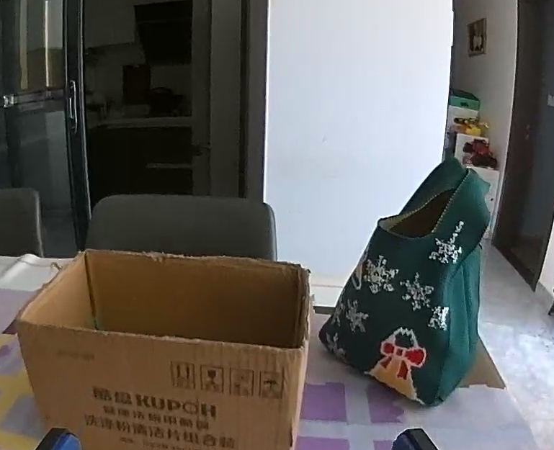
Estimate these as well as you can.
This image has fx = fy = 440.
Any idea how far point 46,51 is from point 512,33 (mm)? 3355 millimeters.
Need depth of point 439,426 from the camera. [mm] 422 millimeters.
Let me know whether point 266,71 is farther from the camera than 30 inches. Yes.
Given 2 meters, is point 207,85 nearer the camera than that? Yes.
